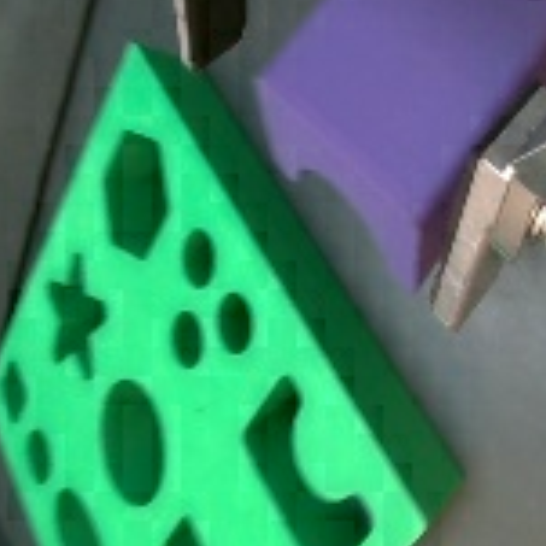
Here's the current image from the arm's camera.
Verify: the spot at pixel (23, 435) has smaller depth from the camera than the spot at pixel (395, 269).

no

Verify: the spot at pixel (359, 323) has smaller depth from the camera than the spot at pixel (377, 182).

no

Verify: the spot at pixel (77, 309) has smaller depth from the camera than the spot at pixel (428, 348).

no

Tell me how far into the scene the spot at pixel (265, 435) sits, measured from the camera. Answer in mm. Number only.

276

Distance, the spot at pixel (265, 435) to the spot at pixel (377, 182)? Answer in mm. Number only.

156

